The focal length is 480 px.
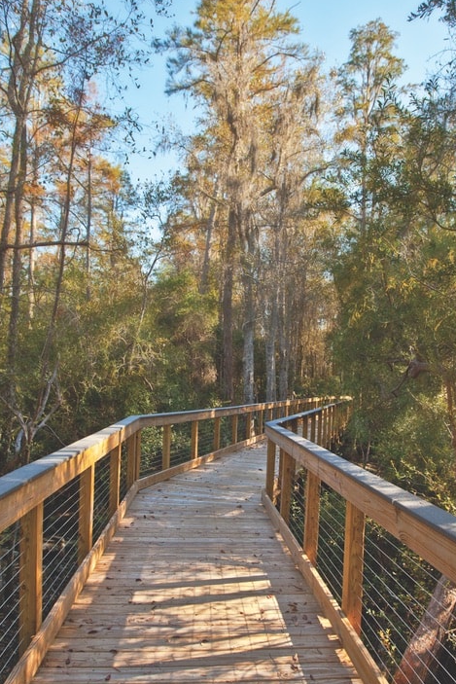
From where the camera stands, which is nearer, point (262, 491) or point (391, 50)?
point (262, 491)

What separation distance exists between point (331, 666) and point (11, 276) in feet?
27.6

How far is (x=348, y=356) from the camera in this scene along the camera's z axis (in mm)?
9016

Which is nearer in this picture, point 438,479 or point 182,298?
point 438,479

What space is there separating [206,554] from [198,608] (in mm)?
957

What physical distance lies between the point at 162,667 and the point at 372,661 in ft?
3.20

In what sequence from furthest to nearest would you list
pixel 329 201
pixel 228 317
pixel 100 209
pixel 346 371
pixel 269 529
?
pixel 100 209, pixel 228 317, pixel 346 371, pixel 329 201, pixel 269 529

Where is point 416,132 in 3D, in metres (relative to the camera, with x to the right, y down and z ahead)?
(2.14, -2.34, 5.78)

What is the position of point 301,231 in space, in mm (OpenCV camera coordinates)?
(2522, -3702, 16976)

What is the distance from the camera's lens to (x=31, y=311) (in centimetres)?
1184

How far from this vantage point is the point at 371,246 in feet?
27.3

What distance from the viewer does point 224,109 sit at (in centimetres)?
1478

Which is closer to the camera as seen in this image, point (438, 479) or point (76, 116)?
point (438, 479)

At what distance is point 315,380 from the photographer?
22.0 m

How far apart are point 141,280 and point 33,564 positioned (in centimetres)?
1241

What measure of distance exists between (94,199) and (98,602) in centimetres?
1898

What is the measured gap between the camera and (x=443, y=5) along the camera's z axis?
268 inches

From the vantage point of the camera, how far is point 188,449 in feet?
39.7

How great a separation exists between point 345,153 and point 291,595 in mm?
5610

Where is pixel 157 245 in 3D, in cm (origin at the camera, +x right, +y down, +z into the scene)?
(-189, -255, 1346)

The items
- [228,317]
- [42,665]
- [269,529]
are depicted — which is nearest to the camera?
[42,665]

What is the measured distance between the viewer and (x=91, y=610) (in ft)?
8.81

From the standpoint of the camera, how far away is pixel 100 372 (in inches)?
488
